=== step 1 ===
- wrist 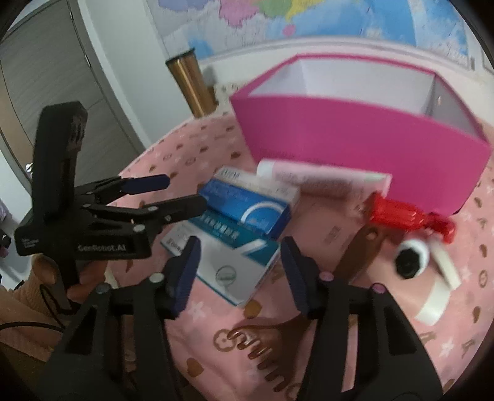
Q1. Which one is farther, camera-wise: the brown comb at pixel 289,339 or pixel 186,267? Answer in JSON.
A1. {"estimate": "brown comb at pixel 289,339"}

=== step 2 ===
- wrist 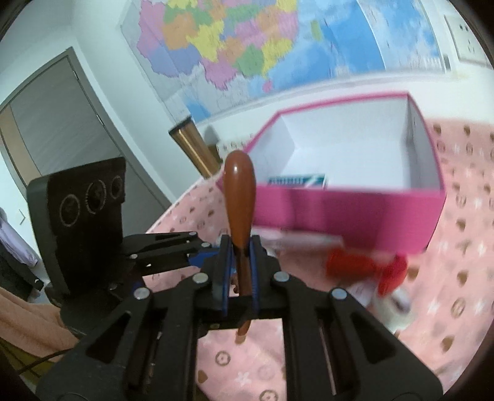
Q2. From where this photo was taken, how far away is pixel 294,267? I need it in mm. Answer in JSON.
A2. {"estimate_mm": 227}

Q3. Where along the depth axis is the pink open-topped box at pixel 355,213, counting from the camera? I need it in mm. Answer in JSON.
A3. {"estimate_mm": 158}

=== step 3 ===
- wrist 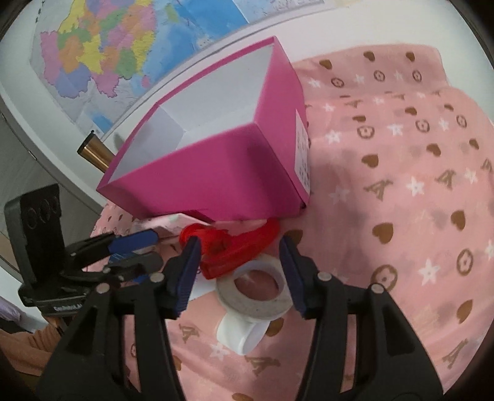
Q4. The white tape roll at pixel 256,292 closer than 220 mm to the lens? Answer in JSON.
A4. {"estimate": true}

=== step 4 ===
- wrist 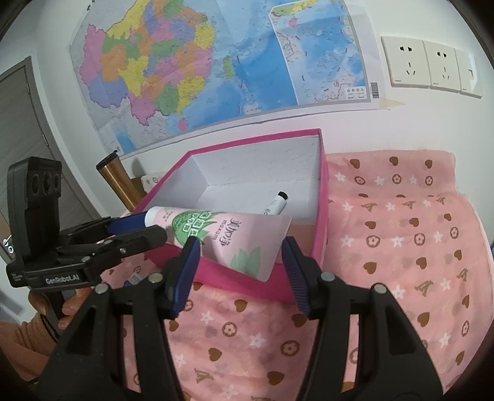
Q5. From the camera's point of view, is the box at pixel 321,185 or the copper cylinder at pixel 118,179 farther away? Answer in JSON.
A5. {"estimate": "copper cylinder"}

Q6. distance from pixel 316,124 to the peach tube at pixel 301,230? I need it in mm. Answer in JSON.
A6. {"estimate_mm": 209}

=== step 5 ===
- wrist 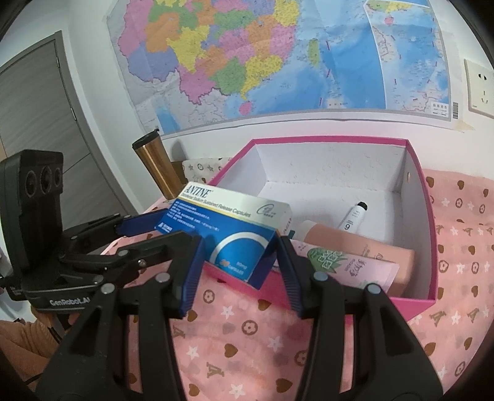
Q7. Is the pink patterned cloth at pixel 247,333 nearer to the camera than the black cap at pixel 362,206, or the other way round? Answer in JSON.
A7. {"estimate": "pink patterned cloth"}

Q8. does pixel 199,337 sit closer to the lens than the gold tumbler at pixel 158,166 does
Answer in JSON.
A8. {"estimate": true}

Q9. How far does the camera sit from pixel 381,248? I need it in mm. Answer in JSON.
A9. {"estimate_mm": 151}

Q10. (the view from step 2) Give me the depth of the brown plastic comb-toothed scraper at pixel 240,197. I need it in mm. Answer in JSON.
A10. {"estimate_mm": 92}

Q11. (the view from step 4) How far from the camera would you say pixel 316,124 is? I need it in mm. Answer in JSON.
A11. {"estimate_mm": 306}

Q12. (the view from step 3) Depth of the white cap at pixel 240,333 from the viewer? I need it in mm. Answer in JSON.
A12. {"estimate_mm": 100}

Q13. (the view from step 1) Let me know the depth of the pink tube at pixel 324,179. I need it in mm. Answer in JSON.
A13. {"estimate_mm": 171}

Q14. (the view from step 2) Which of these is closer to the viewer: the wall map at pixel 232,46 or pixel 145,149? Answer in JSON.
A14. {"estimate": "wall map at pixel 232,46"}

